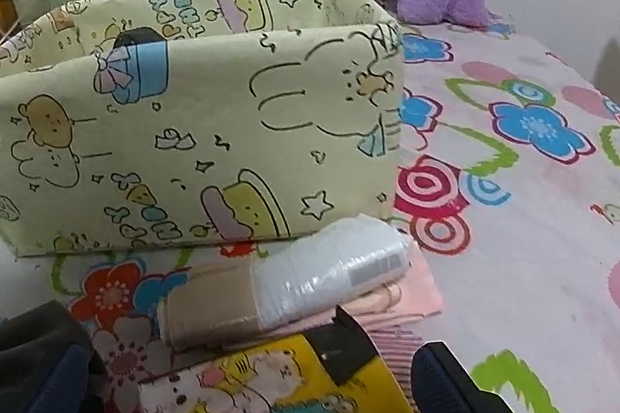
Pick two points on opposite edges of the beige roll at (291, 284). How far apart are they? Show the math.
Real span ≈ 9.4 cm
Edge pixels: (159, 334), (411, 240)
Span in pixels = √((411 - 159)² + (334 - 240)²) = 269 px
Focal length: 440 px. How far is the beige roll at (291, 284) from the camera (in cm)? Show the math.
Depth = focal length × real span / span in pixels = 440 × 9.4 / 269 = 15.4 cm
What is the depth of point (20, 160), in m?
0.165
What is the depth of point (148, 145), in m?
0.162
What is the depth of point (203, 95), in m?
0.148
